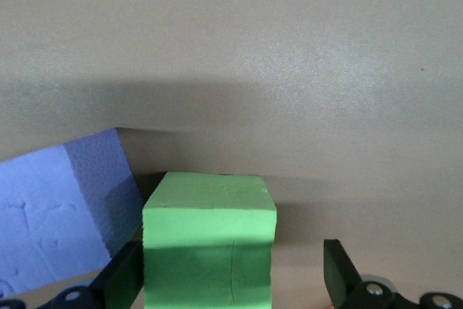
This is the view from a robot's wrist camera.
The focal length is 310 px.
How far would my fingertips travel in a straight line to get to the green block @ [209, 255] (cm)?

2.9 cm

